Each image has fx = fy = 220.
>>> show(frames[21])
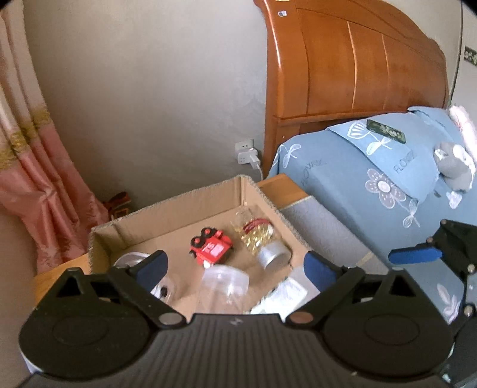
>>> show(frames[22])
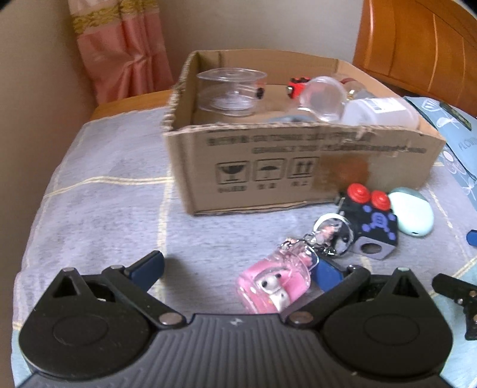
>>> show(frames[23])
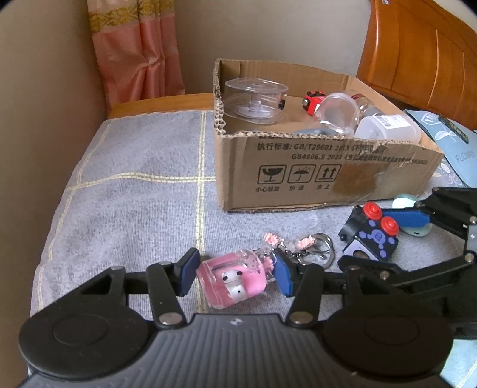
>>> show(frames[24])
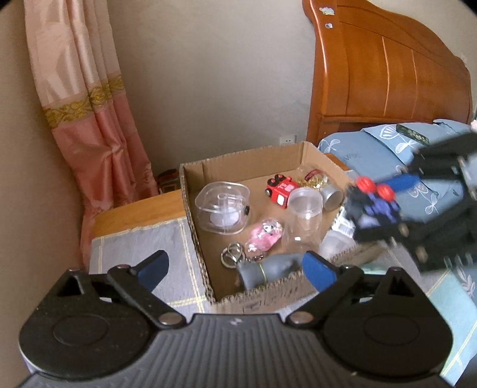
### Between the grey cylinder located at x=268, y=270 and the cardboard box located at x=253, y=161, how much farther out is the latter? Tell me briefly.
By about 0.178 m.

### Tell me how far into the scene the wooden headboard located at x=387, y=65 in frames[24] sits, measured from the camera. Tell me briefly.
Close to 0.669 m.

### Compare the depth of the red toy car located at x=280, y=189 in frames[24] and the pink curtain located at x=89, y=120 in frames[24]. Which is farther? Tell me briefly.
The pink curtain.

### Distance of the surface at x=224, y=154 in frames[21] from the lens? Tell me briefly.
0.933 m or so.

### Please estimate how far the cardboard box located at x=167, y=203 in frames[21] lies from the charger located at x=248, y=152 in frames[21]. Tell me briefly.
Estimated: 0.690 m.

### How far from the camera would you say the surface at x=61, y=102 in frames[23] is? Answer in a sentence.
I'd say 0.357 m.

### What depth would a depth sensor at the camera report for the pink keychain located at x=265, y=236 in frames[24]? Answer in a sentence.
Its depth is about 0.282 m.

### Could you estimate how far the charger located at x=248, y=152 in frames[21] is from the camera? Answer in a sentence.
I'd say 0.943 m.

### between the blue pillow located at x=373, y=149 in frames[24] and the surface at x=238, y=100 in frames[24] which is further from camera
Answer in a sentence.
That's the surface at x=238, y=100 in frames[24].

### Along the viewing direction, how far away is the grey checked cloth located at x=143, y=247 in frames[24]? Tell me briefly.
Approximately 0.314 m.

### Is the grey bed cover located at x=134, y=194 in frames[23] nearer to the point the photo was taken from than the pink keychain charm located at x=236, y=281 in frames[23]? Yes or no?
No.

